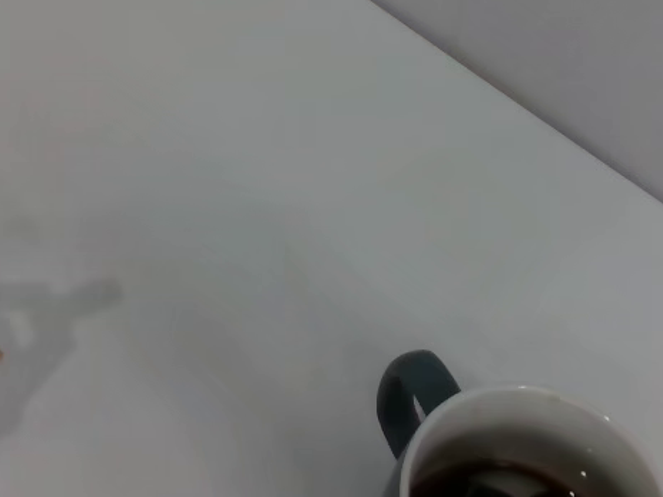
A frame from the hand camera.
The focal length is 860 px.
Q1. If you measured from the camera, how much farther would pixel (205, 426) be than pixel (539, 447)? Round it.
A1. By about 3 inches.

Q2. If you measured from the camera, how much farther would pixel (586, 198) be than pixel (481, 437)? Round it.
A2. By about 6 inches.

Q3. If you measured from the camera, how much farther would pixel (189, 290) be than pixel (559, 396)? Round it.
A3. By about 5 inches.

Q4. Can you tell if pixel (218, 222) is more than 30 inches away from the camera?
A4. no

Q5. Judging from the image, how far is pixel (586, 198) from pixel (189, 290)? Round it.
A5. About 8 inches.

